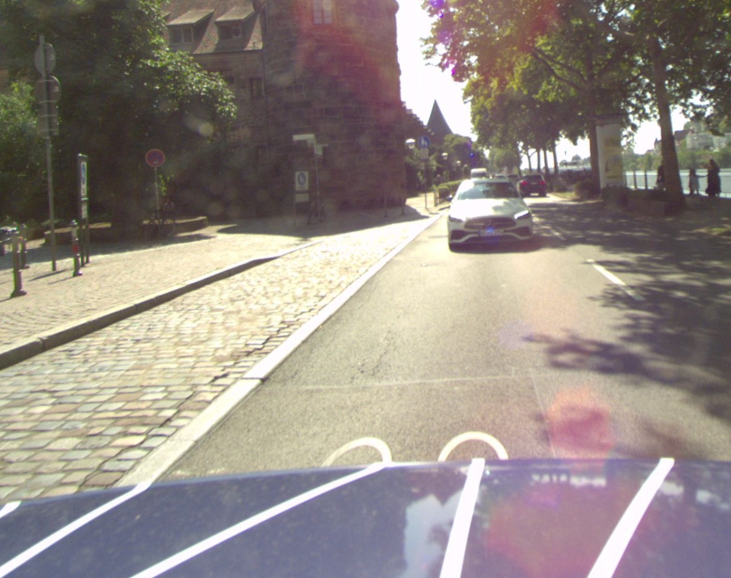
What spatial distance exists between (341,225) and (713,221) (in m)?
13.3

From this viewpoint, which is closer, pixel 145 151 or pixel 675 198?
pixel 675 198

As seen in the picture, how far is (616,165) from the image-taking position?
2522 cm

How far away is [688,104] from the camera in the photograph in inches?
1086

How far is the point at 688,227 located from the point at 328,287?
1006 cm

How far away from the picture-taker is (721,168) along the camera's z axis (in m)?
19.0

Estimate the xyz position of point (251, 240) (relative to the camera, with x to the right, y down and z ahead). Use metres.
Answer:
(-3.20, -1.51, 17.56)

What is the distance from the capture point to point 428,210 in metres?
27.2

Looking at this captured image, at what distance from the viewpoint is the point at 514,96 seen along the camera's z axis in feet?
162

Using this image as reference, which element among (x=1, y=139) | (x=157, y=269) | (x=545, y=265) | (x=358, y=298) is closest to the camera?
(x=358, y=298)

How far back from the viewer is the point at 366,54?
28152 mm

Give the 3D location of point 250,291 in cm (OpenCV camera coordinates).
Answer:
(-166, -1, 923)

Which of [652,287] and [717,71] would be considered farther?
[717,71]

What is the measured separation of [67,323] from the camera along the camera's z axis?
7439 mm

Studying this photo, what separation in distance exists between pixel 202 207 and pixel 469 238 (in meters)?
22.7

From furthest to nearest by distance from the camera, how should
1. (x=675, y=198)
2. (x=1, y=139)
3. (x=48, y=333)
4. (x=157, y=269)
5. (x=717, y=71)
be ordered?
(x=1, y=139) > (x=717, y=71) > (x=675, y=198) > (x=157, y=269) > (x=48, y=333)

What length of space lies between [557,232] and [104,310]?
9944 millimetres

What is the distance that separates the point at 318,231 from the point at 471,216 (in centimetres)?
902

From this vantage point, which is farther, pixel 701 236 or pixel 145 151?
pixel 145 151

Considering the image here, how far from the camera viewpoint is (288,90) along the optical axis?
2887cm

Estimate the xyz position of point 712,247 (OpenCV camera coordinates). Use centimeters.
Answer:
(697, -72, 1015)

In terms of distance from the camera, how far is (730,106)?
893 inches

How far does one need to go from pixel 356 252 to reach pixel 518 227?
146 inches
